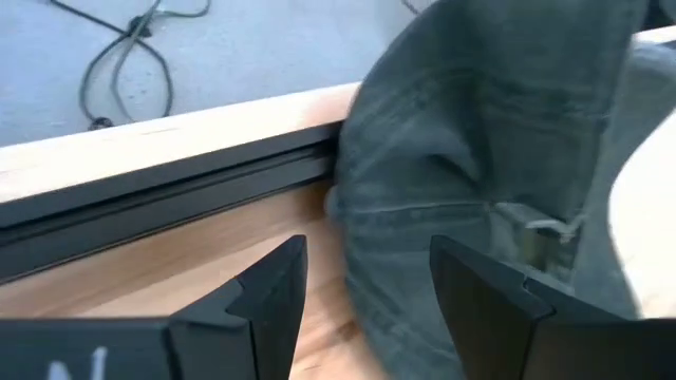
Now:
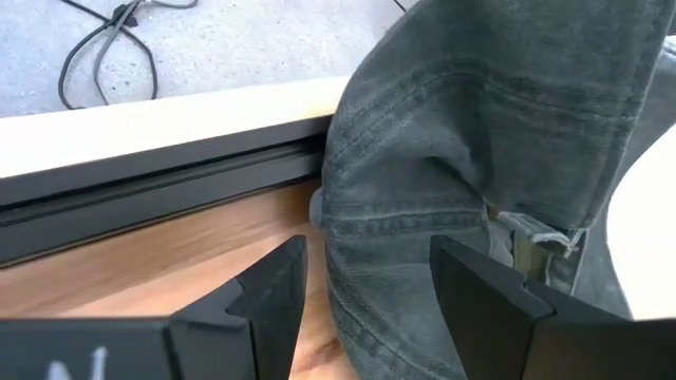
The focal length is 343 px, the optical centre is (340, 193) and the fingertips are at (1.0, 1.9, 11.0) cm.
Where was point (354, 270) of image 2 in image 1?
[368, 258]
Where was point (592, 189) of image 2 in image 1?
[580, 180]
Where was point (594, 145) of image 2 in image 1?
[579, 140]
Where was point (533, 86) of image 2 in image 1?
[523, 89]
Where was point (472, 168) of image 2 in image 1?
[473, 164]
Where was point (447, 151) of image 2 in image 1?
[448, 149]
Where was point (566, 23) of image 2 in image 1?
[547, 33]
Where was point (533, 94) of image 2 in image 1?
[524, 96]
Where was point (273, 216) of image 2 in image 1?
[292, 213]
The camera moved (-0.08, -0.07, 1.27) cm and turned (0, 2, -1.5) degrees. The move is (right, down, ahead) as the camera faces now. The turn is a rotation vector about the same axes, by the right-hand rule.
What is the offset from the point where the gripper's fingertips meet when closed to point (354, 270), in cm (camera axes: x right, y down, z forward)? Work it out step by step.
Match in image 1: (368, 258)
Lens distortion: small, but the shift is too small to rely on once the turn is undone
Depth by eye ≈ 12.0 cm
Right of the camera = (x − centre x) × depth ÷ focal length = (354 − 340) × 12.0 ÷ 343 = 0.5 cm
Down from the camera = (y − centre y) × depth ÷ focal length = (270 − 193) × 12.0 ÷ 343 = 2.7 cm
Offset = (right, down, depth) − fingertips = (0.5, 2.7, 12.0) − (1.0, 1.9, 11.0) = (-0.5, 0.8, 1.0) cm
Would the fingertips close on that exact spot? maybe
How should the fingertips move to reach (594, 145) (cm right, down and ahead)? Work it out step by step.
Match in image 1: (579, 140)
Lens distortion: small
Corrected for the turn = (579, 140) rotated by (0, -2, 1.5) degrees = (563, 147)
Disparity in x = 563 − 594 = -31 px
Pixels from centre = 563 − 340 = 223 px
Depth = (focal length × move right − pixels from centre × move ahead) ÷ disparity = (343 × (-0.08) − 223 × 1.27) ÷ (-31) = (-27.44 − 283.21) ÷ (-31) = -310.65 ÷ (-31) = 10.0 cm
Right of the camera = (x − centre x) × depth ÷ focal length = (594 − 340) × 10.0 ÷ 343 = 7.4 cm
Down from the camera = (y − centre y) × depth ÷ focal length = (145 − 193) × 10.0 ÷ 343 = -1.4 cm
Offset = (right, down, depth) − fingertips = (7.4, -1.4, 10.0) − (1.0, 1.9, 11.0) = (6.4, -3.3, -1.0) cm
Would the fingertips close on that exact spot? no
